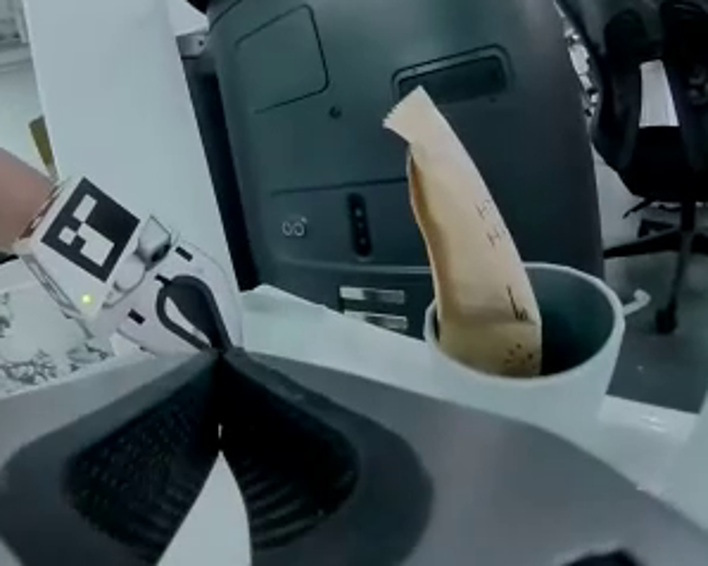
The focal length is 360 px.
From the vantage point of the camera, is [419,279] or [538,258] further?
[419,279]

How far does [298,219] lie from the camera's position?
568 millimetres

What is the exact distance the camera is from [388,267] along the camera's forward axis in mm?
520

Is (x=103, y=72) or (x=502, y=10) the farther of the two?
(x=103, y=72)

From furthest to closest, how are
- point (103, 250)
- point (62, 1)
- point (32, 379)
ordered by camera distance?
point (32, 379) > point (62, 1) > point (103, 250)

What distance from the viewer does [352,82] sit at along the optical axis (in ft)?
1.379

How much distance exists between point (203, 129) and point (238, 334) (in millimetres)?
409

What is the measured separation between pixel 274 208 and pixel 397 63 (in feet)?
1.010

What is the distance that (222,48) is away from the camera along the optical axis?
479 mm

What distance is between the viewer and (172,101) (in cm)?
47.5

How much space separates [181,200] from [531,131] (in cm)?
50.3

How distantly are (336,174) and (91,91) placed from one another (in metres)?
0.397

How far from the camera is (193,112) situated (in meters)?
0.504

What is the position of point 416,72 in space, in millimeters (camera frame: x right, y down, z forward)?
(87, -235, 386)

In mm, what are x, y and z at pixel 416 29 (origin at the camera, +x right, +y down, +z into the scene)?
(92, -279, 361)

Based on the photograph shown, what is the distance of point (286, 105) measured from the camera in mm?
482

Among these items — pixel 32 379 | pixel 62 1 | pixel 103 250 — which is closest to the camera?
pixel 103 250

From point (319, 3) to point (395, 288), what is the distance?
1.321 feet

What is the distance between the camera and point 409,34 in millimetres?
367

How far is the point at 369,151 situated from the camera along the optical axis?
457mm

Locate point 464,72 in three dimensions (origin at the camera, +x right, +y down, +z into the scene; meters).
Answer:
(0.137, -0.221, 0.369)

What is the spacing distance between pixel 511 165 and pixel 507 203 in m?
0.043

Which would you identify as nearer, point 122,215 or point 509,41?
point 122,215
